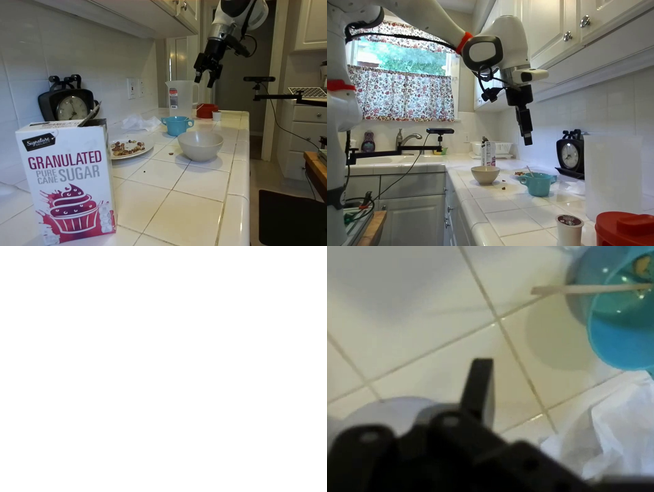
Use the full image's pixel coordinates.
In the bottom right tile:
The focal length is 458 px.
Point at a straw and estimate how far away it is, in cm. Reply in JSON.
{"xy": [592, 289], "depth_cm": 31.1}
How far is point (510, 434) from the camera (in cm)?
42.1
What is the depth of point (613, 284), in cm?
36.2
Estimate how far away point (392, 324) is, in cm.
33.1
